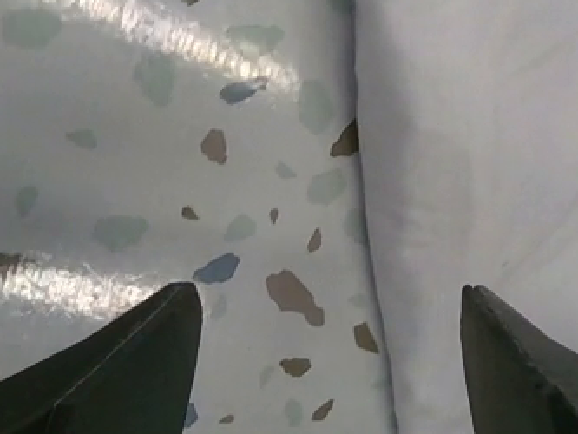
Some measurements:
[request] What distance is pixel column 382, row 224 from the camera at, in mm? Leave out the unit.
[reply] 236
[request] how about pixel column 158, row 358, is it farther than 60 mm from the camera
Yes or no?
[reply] yes
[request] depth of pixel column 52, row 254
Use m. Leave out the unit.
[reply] 0.193
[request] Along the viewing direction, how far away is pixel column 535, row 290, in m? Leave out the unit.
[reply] 0.298
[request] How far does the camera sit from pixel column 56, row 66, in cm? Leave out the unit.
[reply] 18.2
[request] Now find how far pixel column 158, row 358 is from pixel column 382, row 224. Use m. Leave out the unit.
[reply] 0.128
